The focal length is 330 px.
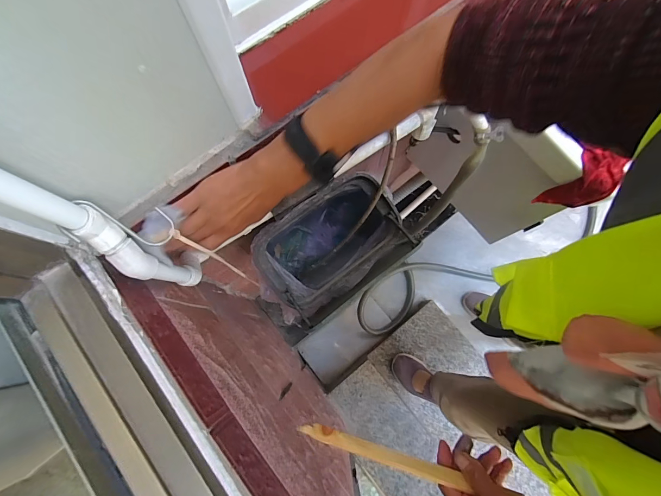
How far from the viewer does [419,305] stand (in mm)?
1189

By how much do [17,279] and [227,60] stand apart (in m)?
0.261

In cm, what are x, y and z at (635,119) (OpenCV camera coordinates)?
(17.9, -7.5, 19.0)

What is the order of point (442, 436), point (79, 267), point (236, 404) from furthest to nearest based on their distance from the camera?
point (442, 436) → point (236, 404) → point (79, 267)

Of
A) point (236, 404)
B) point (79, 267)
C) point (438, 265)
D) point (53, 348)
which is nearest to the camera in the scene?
point (53, 348)

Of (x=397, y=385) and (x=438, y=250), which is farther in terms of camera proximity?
(x=438, y=250)

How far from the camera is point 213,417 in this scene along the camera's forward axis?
12.80 inches

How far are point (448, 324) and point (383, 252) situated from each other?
634mm

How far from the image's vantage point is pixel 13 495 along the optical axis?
0.946 meters

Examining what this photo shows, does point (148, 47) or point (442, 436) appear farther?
point (442, 436)

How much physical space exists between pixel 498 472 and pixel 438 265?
2.863 feet

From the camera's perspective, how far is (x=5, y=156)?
0.745ft

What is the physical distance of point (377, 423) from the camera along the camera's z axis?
37.93 inches

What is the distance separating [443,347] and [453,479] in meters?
0.765

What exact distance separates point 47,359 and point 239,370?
228 millimetres

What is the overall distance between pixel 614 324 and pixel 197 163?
389 mm

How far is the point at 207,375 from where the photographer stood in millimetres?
380

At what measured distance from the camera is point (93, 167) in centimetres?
28.0

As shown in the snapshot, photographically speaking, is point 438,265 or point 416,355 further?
point 438,265

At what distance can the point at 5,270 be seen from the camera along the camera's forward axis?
267 millimetres

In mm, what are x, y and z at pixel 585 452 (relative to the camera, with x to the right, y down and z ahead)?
(216, 173, 275)

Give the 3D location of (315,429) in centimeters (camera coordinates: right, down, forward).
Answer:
(-1.7, 20.8, 37.5)

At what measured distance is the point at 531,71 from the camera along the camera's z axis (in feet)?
0.707
